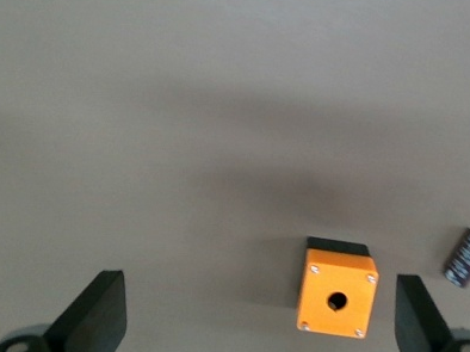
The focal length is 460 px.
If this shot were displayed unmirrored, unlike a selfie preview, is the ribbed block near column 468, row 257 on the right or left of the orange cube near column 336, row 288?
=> right
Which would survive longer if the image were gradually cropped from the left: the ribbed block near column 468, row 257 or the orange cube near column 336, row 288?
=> the ribbed block
